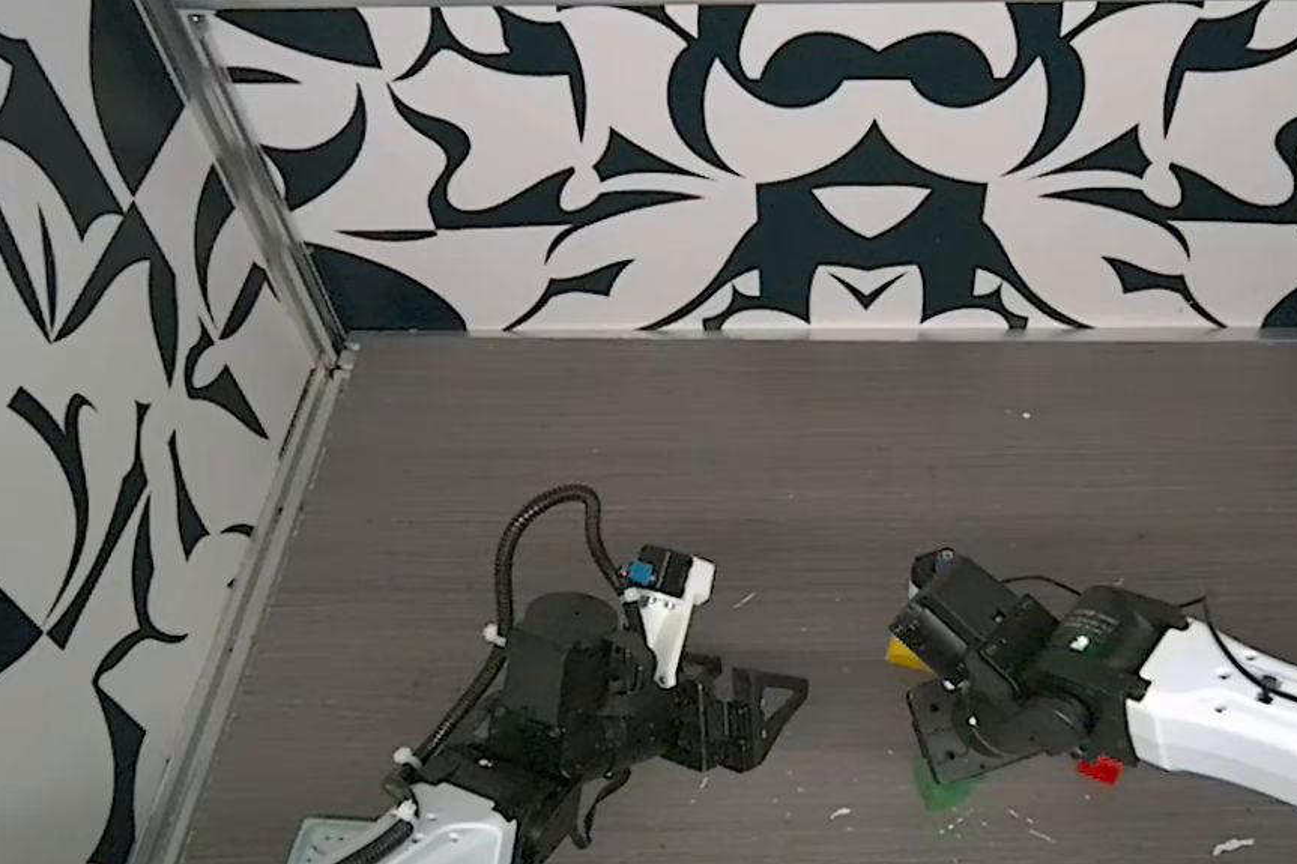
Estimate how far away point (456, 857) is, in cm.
57.5
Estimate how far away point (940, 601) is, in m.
0.635
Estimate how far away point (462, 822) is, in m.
0.599
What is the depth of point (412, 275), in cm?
120.7
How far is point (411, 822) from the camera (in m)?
0.564
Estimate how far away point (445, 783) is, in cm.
62.9
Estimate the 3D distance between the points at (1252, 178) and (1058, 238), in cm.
19.5
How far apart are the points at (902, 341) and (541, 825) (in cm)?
72.4
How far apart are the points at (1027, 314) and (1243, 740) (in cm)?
78.7
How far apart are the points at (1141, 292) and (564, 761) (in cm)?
82.3
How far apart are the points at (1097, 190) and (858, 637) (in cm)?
50.1
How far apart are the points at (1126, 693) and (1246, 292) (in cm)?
80.2
